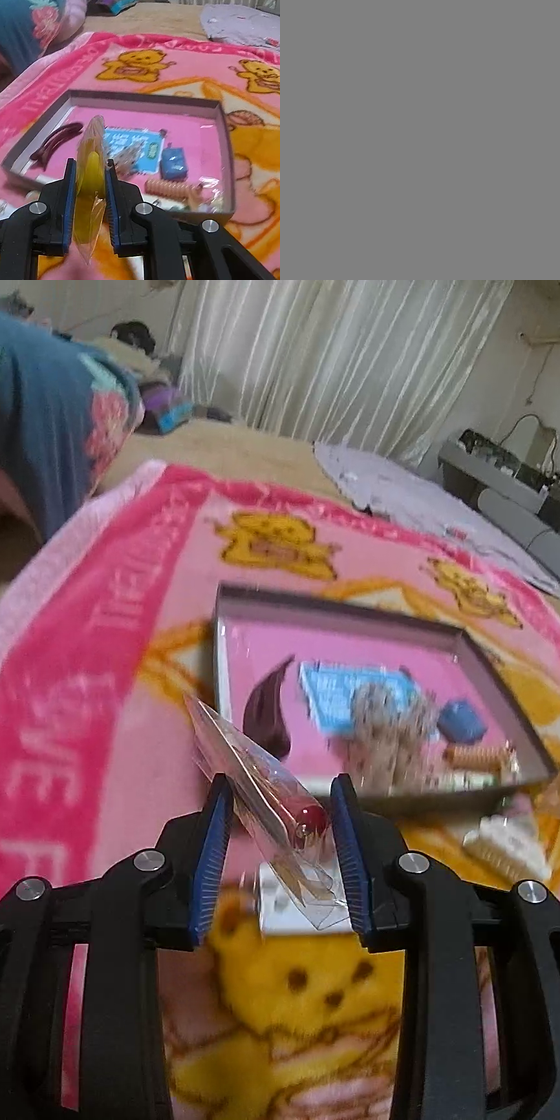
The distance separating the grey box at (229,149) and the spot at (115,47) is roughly 534 mm.
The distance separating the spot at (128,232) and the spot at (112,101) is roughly 364 mm.
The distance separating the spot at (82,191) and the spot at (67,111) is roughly 345 mm.
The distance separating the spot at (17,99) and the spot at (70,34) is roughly 477 mm.
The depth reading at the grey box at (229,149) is 293 mm.
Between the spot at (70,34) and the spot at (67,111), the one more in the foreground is the spot at (67,111).
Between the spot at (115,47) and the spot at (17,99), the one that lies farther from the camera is the spot at (115,47).
